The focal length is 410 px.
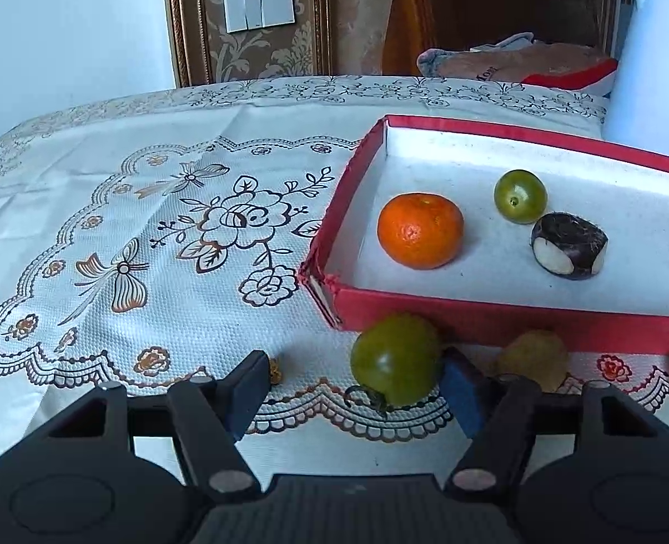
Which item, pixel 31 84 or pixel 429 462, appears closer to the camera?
pixel 429 462

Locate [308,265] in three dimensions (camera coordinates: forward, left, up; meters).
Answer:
(0.169, 0.010, 0.003)

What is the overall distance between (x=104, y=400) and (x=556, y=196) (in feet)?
0.942

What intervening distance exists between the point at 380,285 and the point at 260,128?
25.0cm

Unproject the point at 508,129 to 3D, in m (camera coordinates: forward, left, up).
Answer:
(0.281, -0.131, 0.107)

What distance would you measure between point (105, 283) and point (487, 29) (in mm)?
1407

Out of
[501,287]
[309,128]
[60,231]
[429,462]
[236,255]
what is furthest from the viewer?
[309,128]

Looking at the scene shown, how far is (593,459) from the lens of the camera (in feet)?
0.192

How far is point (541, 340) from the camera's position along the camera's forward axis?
0.139 m

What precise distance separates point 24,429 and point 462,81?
1.998ft

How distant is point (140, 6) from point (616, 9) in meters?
3.489

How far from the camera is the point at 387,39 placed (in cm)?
106.5

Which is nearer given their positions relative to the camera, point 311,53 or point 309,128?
point 309,128

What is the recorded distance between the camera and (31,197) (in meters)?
0.310

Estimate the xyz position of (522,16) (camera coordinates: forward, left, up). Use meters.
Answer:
(1.277, -0.723, 0.992)

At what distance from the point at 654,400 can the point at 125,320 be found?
0.251 m

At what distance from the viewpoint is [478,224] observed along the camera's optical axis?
0.240 m

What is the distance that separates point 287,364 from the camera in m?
0.169

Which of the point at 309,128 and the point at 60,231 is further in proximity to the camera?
the point at 309,128

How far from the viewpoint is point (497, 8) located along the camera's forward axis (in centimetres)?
117.2

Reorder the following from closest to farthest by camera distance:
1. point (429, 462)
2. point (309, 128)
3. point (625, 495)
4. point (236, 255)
point (625, 495)
point (429, 462)
point (236, 255)
point (309, 128)

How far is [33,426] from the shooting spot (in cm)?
13.4

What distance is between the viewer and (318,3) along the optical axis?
2.811ft
